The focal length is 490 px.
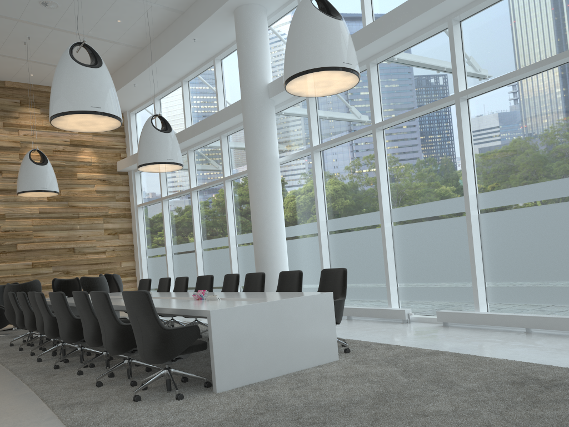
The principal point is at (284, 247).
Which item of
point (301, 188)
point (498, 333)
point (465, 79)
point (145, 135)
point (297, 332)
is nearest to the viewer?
point (297, 332)

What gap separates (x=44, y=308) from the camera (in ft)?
21.9

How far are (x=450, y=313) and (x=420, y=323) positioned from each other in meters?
0.64

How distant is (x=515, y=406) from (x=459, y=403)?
14.3 inches

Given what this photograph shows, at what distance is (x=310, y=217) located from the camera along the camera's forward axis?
383 inches

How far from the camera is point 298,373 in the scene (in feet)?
15.8

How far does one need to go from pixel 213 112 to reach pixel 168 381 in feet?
29.9

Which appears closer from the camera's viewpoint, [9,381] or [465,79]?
[9,381]

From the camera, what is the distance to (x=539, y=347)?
5072 millimetres

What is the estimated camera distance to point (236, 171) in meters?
11.7

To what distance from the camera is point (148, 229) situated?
15174mm

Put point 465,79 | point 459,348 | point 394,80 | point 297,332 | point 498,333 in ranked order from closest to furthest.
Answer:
point 297,332
point 459,348
point 498,333
point 465,79
point 394,80

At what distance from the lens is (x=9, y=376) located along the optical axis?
6.01 metres

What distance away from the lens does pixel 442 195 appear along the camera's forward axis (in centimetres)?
725

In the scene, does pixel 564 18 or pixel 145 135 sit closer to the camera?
pixel 564 18

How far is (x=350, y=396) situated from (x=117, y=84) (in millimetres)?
12360

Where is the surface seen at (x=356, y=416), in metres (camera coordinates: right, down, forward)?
(0.49, 1.16, 3.39)

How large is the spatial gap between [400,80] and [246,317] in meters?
5.06

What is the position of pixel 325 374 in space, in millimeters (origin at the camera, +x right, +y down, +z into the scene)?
(386, 1198, 4657)

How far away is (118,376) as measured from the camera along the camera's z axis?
17.7ft

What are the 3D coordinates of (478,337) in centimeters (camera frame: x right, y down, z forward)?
(231, 108, 589)

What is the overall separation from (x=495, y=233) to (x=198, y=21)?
24.6ft

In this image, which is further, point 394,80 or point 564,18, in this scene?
point 394,80
